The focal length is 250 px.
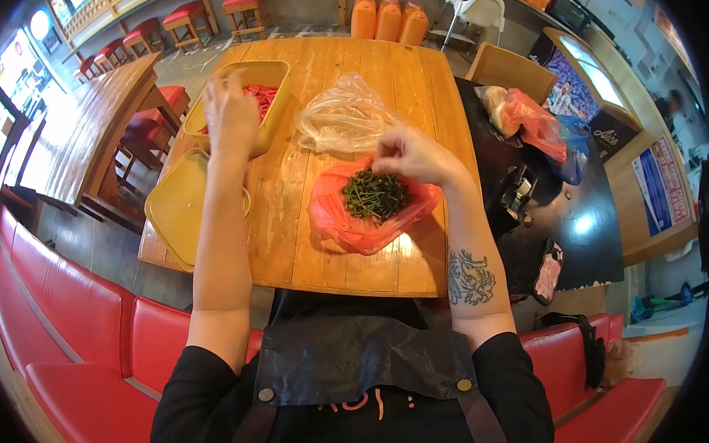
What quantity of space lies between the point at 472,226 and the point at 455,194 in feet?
0.141

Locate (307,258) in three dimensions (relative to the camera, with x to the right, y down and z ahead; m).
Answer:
(-0.065, 0.052, 0.339)

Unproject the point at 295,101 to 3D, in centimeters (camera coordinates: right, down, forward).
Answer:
(-11.1, -23.1, 42.4)

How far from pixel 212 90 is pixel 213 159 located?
88 mm

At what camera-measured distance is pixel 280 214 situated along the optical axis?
35.5 centimetres

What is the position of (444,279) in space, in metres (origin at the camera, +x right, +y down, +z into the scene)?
(0.134, 0.085, 0.341)

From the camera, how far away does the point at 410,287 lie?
337mm

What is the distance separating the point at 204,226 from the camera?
0.256 metres

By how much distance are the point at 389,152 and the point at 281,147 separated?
0.626ft

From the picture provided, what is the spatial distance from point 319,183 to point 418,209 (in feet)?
0.490

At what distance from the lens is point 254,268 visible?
0.326 meters

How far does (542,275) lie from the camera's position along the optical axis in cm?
41.6

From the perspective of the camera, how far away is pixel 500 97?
0.484 m

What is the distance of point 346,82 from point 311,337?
0.395 m

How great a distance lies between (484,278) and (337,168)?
25.6cm

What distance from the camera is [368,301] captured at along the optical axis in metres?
0.457

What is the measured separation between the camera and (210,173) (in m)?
0.249

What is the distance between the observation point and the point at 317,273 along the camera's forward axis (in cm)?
33.3
